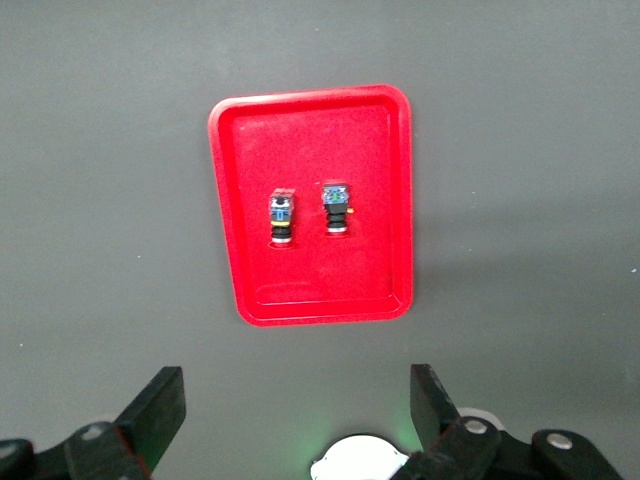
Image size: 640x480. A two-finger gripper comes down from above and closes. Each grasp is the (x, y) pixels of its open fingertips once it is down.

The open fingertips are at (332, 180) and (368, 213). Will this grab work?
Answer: No

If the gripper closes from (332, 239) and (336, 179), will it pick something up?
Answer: Yes

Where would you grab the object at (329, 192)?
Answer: [[318, 211], [353, 211]]

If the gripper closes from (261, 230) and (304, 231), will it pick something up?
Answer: Yes

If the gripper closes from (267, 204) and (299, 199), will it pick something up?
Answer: Yes

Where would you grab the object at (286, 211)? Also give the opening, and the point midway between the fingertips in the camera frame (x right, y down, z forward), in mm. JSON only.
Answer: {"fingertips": [[266, 220], [300, 221]], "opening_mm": 49, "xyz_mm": [-57, -33, 565]}

